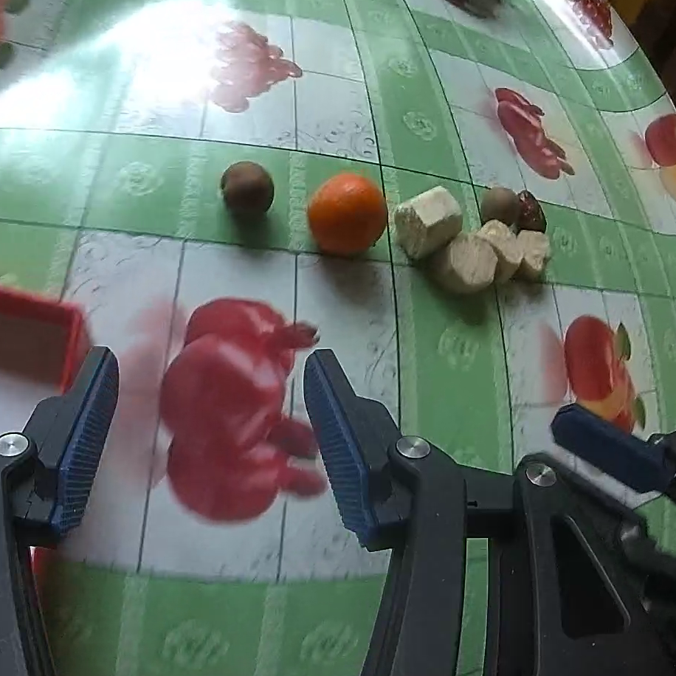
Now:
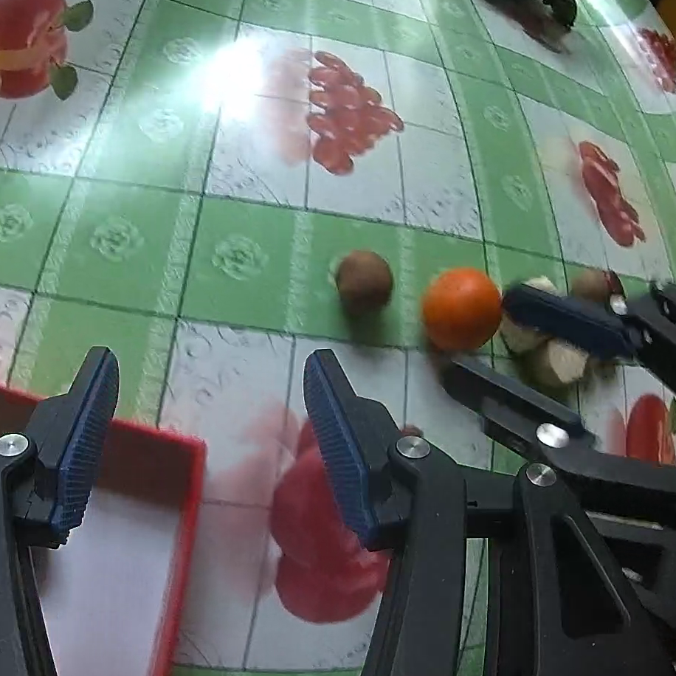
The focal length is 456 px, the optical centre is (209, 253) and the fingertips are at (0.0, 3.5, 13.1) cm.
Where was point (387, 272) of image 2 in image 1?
[265, 178]
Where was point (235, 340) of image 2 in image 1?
[129, 244]
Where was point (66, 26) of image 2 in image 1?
[7, 11]
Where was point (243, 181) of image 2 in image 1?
[146, 121]
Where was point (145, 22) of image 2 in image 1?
[75, 5]
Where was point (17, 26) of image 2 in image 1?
out of view
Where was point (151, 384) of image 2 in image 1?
[55, 283]
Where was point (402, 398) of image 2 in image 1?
[292, 298]
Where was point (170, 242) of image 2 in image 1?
[80, 170]
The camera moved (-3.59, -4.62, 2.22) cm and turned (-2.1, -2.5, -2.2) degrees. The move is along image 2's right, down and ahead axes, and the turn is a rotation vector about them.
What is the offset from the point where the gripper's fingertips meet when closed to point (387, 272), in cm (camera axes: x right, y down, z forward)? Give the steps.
Match in image 1: (265, 178)
Lens distortion: small
Corrected for the turn = (265, 178) rotated by (2.1, 2.5, 2.2) degrees = (289, 163)
Shift in y = 163 − 272 = -109 px
Pixels from centre = 163 − 253 = -90 px
Depth = (focal length × move down − pixels from centre × move ahead) / shift = (456 × (-4.62) − (-90) × 2.22) / (-109) = (-2106.72 − (-199.8)) / (-109) = -1906.92 / (-109) = 17.5 cm
Right of the camera ≈ 7.2 cm
Down from the camera ≈ 0.8 cm
From the fingertips = (right, down, depth) − fingertips = (7.2, 0.8, 17.5) − (0.0, 3.5, 13.1) = (7.2, -2.7, 4.4) cm
Would the fingertips close on that exact spot? no
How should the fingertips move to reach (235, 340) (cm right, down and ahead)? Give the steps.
Match in image 1: (129, 244)
Lens distortion: small
Corrected for the turn = (129, 244) rotated by (2.1, 2.5, 2.2) degrees = (150, 225)
Shift in y = 225 − 340 = -115 px
Pixels from centre = 225 − 253 = -28 px
Depth = (focal length × move down − pixels from centre × move ahead) / shift = (456 × (-4.62) − (-28) × 2.22) / (-115) = (-2106.72 − (-62.16)) / (-115) = -2044.56 / (-115) = 17.8 cm
Right of the camera = (x − centre x) × depth / focal length = (235 − 209) × 17.8 / 456 = 1.0 cm
Down from the camera = (y − centre y) × depth / focal length = (340 − 253) × 17.8 / 456 = 3.4 cm
From the fingertips = (right, down, depth) − fingertips = (1.0, 3.4, 17.8) − (0.0, 3.5, 13.1) = (1.0, -0.1, 4.7) cm
Would the fingertips close on that exact spot? no
